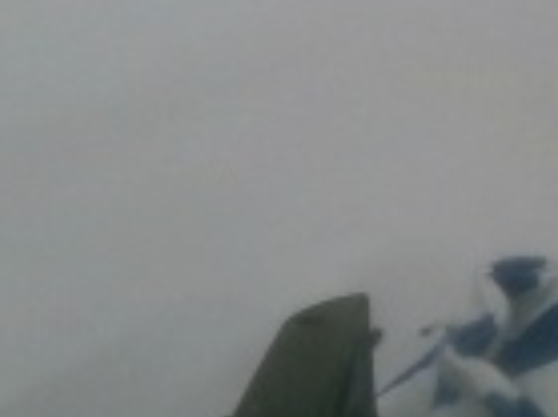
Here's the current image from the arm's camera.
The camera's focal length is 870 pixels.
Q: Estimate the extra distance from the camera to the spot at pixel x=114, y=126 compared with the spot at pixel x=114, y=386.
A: 3.6cm.
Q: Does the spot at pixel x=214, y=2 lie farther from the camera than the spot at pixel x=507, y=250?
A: Yes.
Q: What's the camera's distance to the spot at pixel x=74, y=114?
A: 17.7cm.
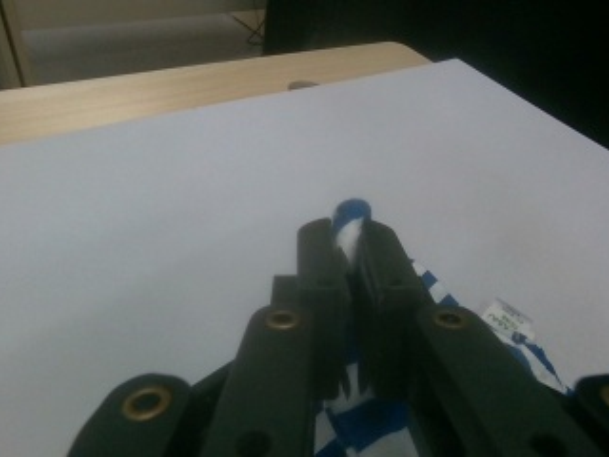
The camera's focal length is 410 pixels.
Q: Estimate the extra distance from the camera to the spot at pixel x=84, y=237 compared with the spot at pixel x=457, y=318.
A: 15.9cm.
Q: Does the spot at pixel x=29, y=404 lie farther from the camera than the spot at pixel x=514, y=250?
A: No.
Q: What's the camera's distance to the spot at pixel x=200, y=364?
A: 19.7cm.
